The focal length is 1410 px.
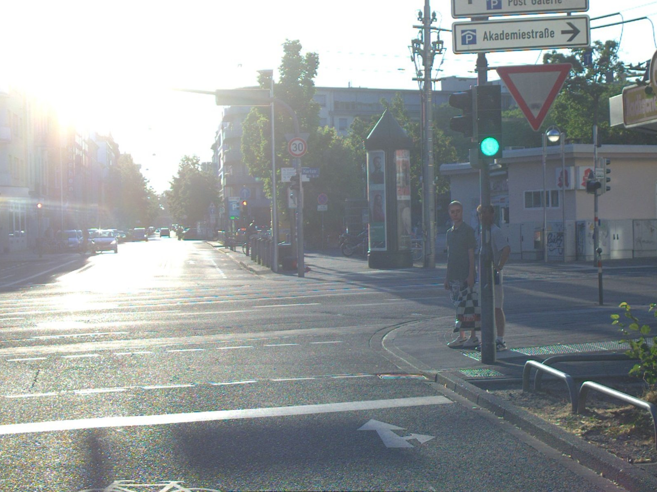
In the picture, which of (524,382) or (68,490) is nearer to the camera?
(68,490)

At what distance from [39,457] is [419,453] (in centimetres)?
258

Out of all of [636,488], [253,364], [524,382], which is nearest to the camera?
[636,488]

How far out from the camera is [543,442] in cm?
1046

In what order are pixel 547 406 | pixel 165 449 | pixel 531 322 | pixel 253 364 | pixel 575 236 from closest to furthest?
pixel 165 449 < pixel 547 406 < pixel 253 364 < pixel 531 322 < pixel 575 236

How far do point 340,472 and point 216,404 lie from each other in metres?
3.52

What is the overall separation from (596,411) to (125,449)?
12.7 feet

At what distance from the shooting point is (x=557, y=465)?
9268mm

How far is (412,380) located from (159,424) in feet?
14.4

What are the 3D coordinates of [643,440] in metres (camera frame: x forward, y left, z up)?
(9.83, -2.19, -1.35)

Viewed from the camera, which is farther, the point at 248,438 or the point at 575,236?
the point at 575,236

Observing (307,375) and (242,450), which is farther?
(307,375)

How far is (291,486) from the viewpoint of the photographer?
862cm

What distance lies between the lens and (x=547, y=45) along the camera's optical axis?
1545 centimetres

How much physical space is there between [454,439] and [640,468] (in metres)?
1.86

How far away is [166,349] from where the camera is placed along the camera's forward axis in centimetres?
1802

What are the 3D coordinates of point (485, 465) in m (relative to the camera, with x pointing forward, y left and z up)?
(9.34, -1.04, -1.45)

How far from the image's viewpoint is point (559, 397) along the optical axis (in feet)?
41.1

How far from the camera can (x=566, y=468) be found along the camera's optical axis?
364 inches

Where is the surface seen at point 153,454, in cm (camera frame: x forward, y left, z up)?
(965, 120, -143)

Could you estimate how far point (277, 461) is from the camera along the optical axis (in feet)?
31.0

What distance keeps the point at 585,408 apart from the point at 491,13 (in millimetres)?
5701

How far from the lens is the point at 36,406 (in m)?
12.3
